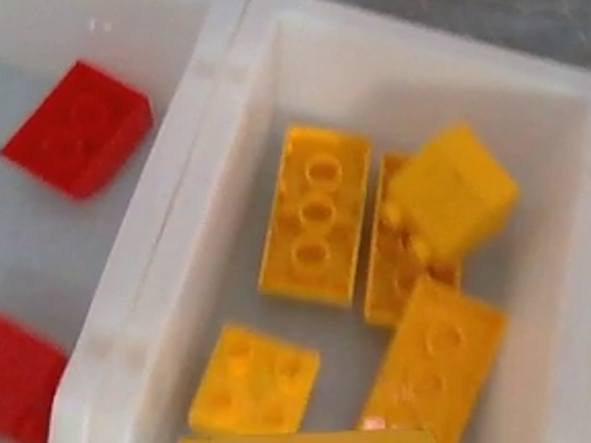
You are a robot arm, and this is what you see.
Say whether point x=377, y=137 is located less than 7 inches from the camera that shot this. Answer yes or no.
No
What's the distance from my viewpoint to point x=165, y=336? Answer in inches. No need to be exact.
8 inches
Which is the closer of the two, point x=112, y=91 or point x=178, y=237?
Point x=178, y=237
From the camera, how far is point x=579, y=221? Answer in inches. No need to be exact.
9 inches
17 inches — is point x=371, y=89 closer than that to the camera? Answer yes or no.
Yes
Report the depth value at point x=367, y=159. Answer in inches. No need to be exact.
12 inches
Estimate the true distance between point x=371, y=89 and point x=377, y=137. Answer in inches. No need to be exact.
1 inch
